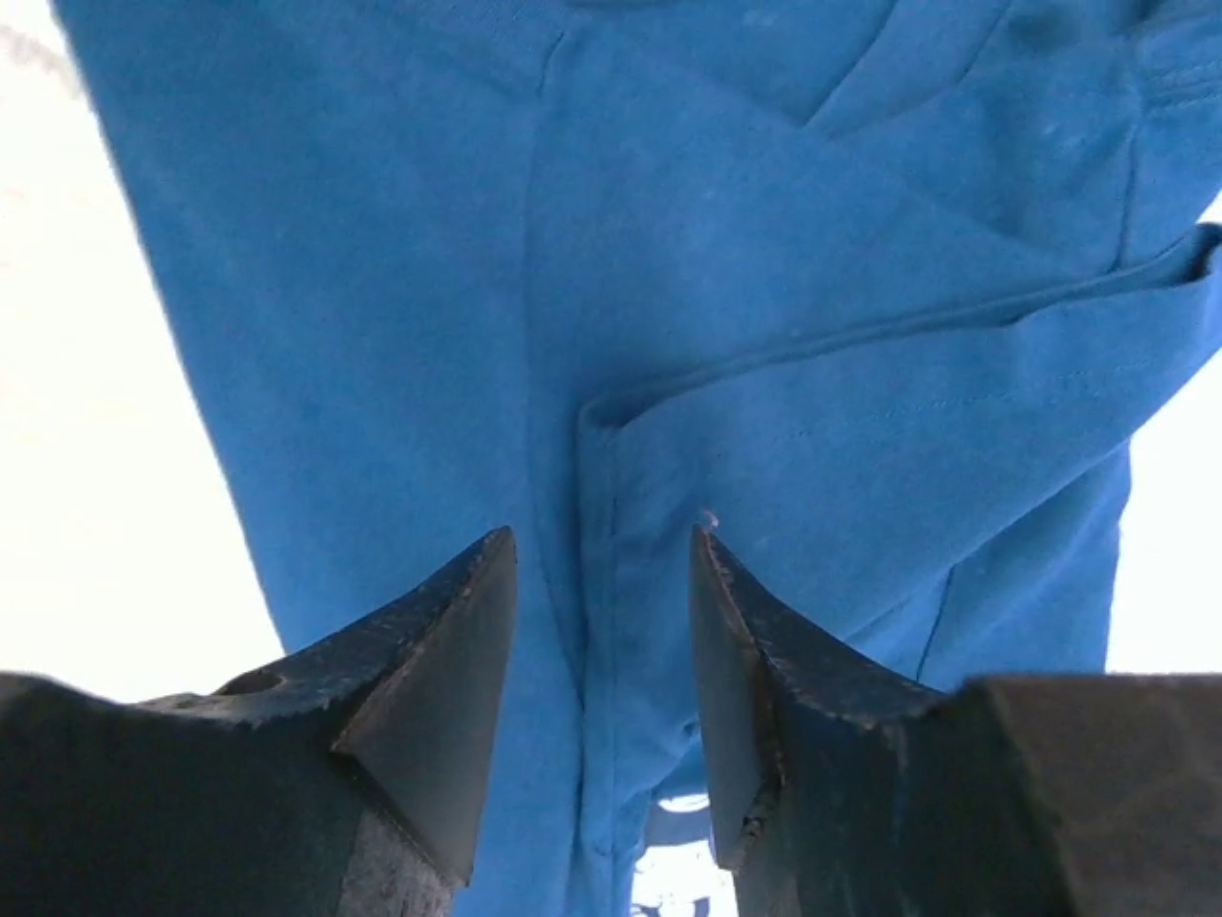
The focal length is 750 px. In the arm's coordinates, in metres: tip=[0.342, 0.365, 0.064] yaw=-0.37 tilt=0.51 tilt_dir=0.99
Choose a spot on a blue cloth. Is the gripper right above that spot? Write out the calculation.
Blue cloth: pixel (846, 277)
Spot straight below the gripper: (589, 485)
Gap right in the image ~ 0.060 m
Gap up in the image ~ 0.046 m
Image right, in the arm's axes = (cos(yaw), sin(yaw)) = (cos(-0.37), sin(-0.37)) = (0.932, -0.362)
Image up, in the arm's axes = (-sin(yaw), cos(yaw)) = (0.362, 0.932)
Move = gap right * image right + gap up * image up = 0.060 * (0.932, -0.362) + 0.046 * (0.362, 0.932) = (0.073, 0.021) m
Target = tip + move = (0.342, 0.365) + (0.073, 0.021) = (0.415, 0.386) m
Length of the move = sqrt(0.073**2 + 0.021**2) = 0.076 m
Lined up (within 0.02 m)? 0.076 >= 0.02, so no
